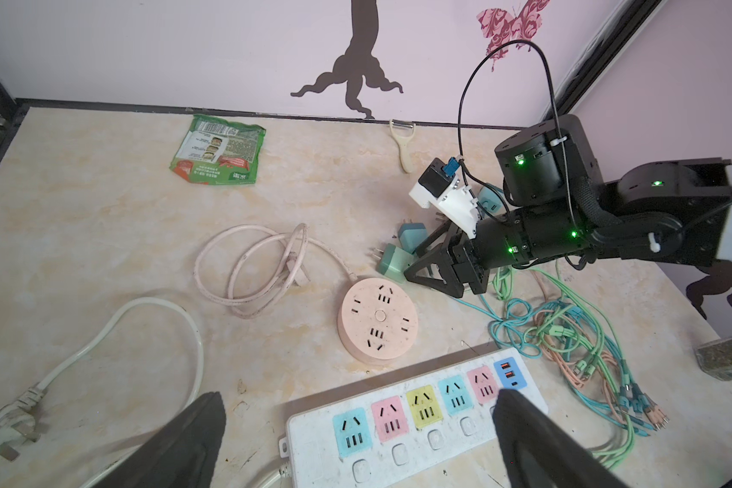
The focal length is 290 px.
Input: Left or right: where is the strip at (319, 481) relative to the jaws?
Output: Left.
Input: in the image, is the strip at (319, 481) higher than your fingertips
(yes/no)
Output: No.
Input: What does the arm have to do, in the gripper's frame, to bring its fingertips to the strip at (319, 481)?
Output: 1.3 inches to the left, 8.2 inches down, 3.2 inches forward.
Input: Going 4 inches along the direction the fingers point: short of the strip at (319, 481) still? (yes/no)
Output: No.
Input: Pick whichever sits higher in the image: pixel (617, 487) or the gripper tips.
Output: The gripper tips.
